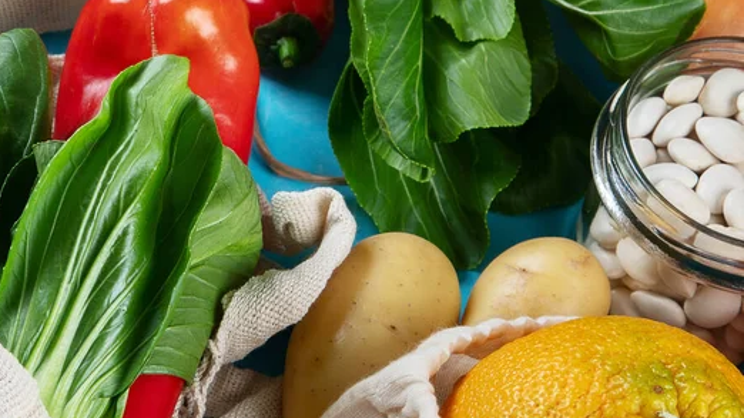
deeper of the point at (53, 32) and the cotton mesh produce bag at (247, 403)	the point at (53, 32)
